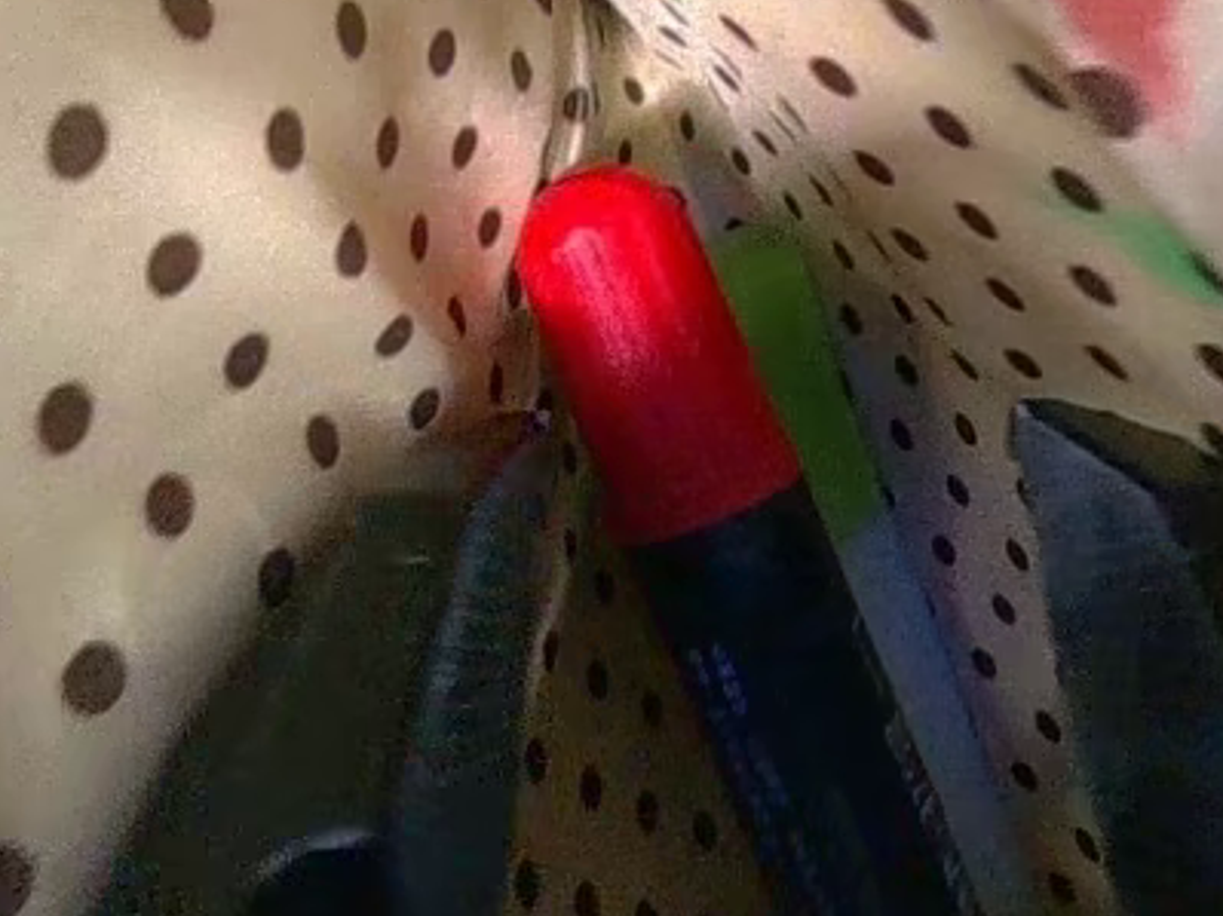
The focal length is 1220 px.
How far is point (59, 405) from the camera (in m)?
0.073
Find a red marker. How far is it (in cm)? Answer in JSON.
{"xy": [642, 347], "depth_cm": 11.5}
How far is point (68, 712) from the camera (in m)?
0.071
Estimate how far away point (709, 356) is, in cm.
11.7
